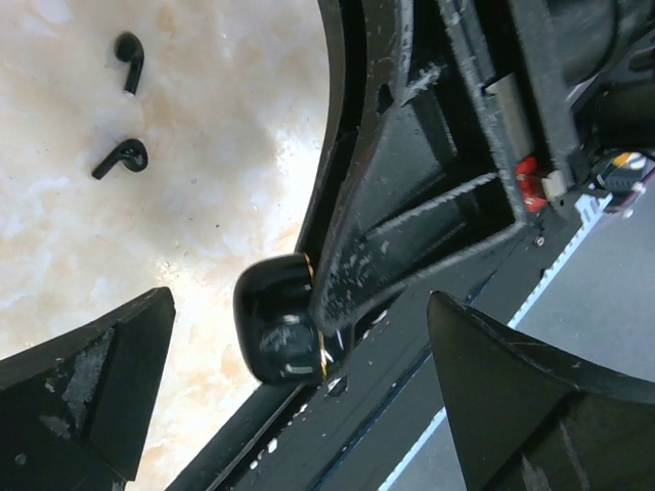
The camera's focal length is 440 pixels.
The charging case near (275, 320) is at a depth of six inches.
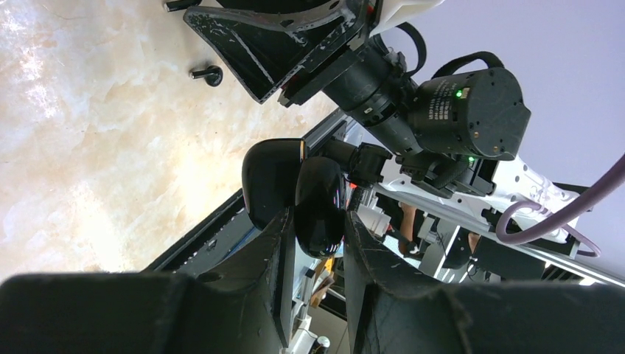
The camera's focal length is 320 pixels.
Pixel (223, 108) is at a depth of thirteen inches.
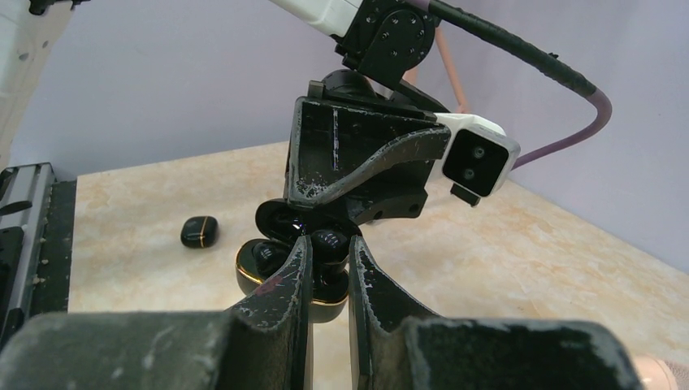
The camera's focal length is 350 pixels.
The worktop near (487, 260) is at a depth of nineteen inches.
